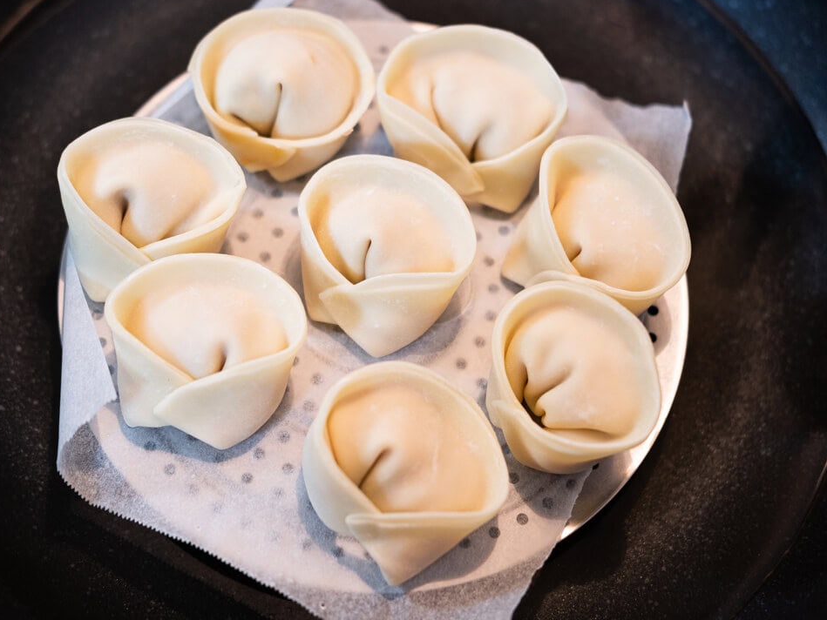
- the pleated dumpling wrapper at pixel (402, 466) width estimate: 0.046 m
